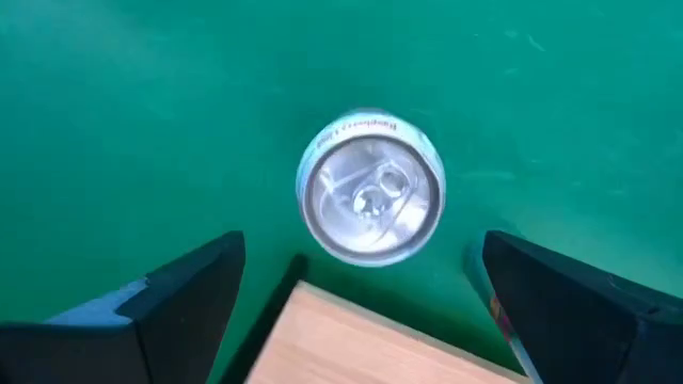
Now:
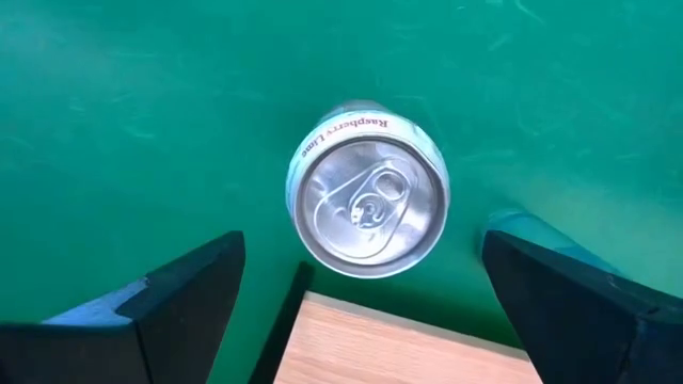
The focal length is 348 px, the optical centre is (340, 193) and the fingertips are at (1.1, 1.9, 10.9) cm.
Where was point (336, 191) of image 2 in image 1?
[342, 182]
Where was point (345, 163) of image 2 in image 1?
[354, 157]
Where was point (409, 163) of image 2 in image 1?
[411, 165]
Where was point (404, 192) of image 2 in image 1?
[404, 190]
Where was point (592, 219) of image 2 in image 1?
[580, 247]
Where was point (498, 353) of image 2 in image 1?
[471, 363]
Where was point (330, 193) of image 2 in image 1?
[336, 183]
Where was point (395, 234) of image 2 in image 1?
[391, 227]
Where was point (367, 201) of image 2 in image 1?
[369, 194]
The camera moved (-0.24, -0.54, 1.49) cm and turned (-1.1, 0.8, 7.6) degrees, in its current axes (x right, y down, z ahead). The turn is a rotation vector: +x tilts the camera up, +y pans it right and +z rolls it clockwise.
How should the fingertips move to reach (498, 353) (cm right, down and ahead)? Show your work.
Match in image 1: (471, 363)
Lens distortion: small
Corrected for the turn = (471, 363) rotated by (1.1, -0.8, -7.6) degrees = (485, 336)
Shift in y = 336 − 353 = -17 px
Pixels from centre = 336 − 193 = 143 px
Depth = (focal length × move down − pixels from centre × move ahead) / shift = (348 × (-0.54) − 143 × 1.49) / (-17) = (-187.92 − 213.07) / (-17) = -400.99 / (-17) = 23.6 cm
Right of the camera ≈ 10.9 cm
Down from the camera ≈ 11.0 cm
From the fingertips = (right, down, depth) − fingertips = (10.9, 11.0, 23.6) − (1.1, 1.9, 10.9) = (9.8, 9.1, 12.7) cm
Between the fingers? no
